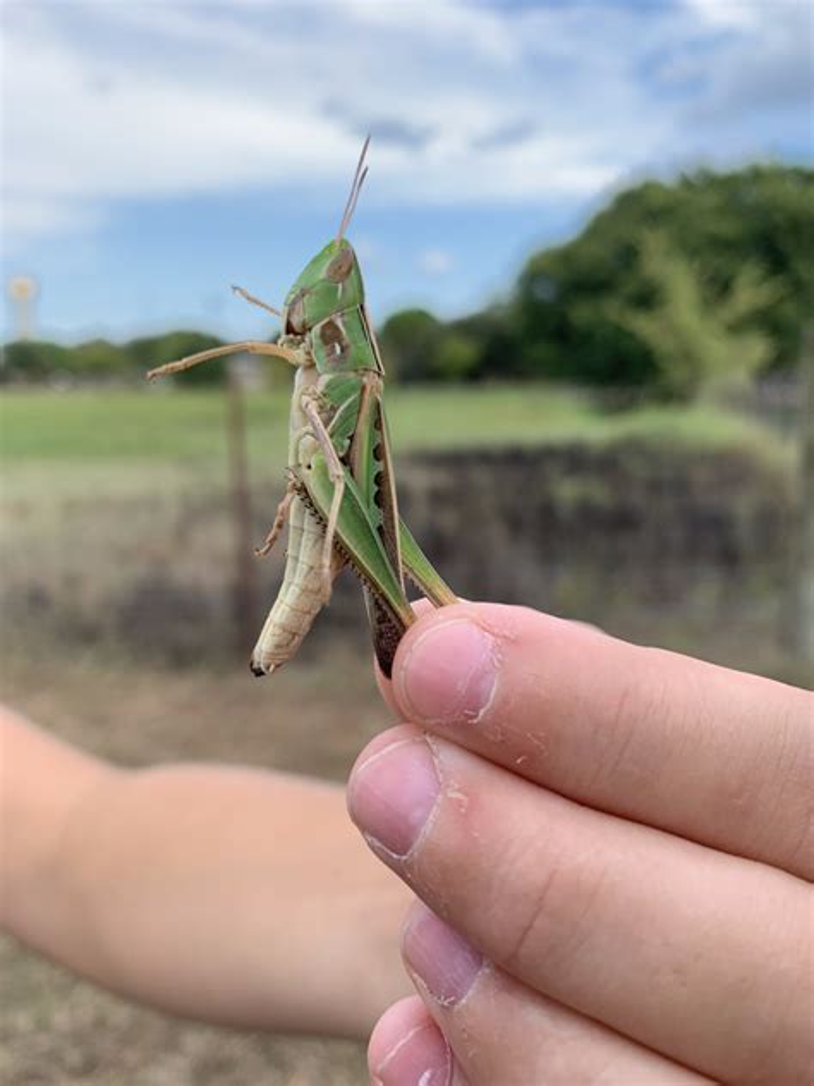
> Depth to the green grasshopper at (334, 463), please. Answer in a sentence.
Relative to the camera, the green grasshopper at (334, 463) sits at a depth of 133 millimetres.
> Need depth of pixel (500, 806) from the camera. Answer in a sentence.
In camera coordinates, pixel (500, 806) has a depth of 134 millimetres.
> Guess how far pixel (546, 645) is from the lens. Answer in a sentence.
The camera sees pixel (546, 645) at a depth of 133 millimetres.
